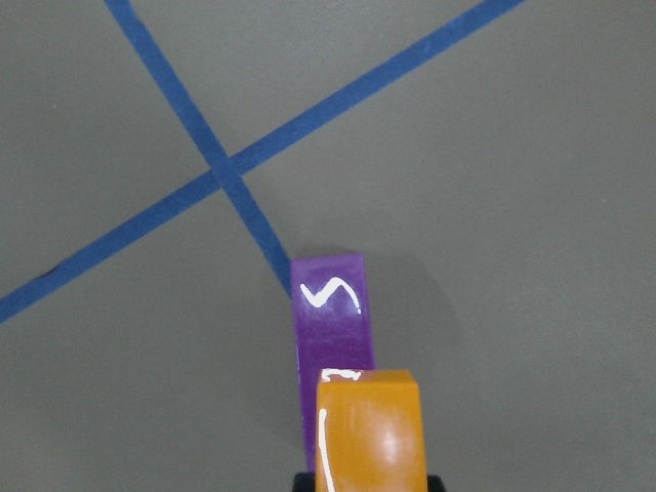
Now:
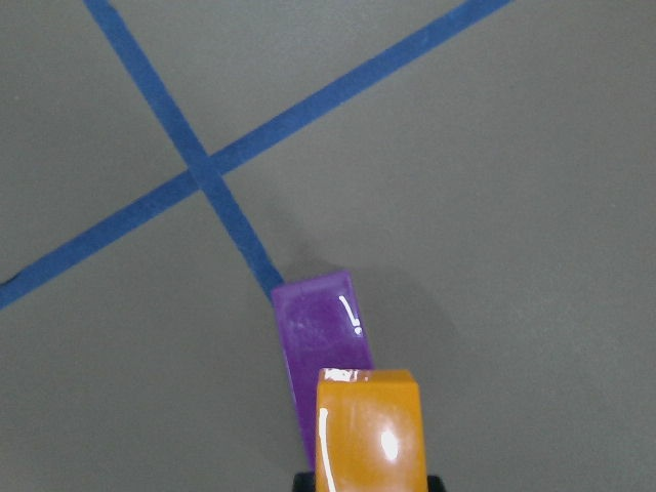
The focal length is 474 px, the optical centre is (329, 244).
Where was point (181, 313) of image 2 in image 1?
[205, 301]
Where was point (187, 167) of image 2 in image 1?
[209, 168]
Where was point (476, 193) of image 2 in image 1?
[475, 189]
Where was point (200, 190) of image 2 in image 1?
[221, 188]
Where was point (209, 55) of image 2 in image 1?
[229, 65]
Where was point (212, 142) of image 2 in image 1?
[232, 145]
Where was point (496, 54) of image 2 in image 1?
[494, 61]
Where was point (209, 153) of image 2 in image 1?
[229, 155]
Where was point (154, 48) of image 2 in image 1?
[178, 59]
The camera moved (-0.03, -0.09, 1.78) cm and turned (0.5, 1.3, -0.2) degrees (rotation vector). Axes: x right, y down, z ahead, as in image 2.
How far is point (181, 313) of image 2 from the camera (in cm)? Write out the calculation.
Same point in image 1: (205, 301)
Lens distortion: small
Corrected for the turn = (205, 301) rotated by (-0.5, -1.3, 0.2) degrees = (193, 305)
Parallax in x = 193 - 181 = 12 px
Pixels from centre = 193 - 329 = -136 px
Depth = (focal length * move right - pixels from centre * move ahead) / parallax = (474 * (-0.03) - (-136) * 1.78) / 12 = (-14.22 - (-242.08)) / 12 = 227.86 / 12 = 19.0 cm
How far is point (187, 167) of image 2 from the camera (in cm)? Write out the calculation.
Same point in image 1: (209, 168)
Lens distortion: small
Corrected for the turn = (209, 168) rotated by (-0.5, -1.3, 0.2) degrees = (198, 171)
Parallax in x = 198 - 187 = 11 px
Pixels from centre = 198 - 329 = -131 px
Depth = (focal length * move right - pixels from centre * move ahead) / parallax = (474 * (-0.03) - (-131) * 1.78) / 11 = (-14.22 - (-233.18)) / 11 = 218.96 / 11 = 19.9 cm
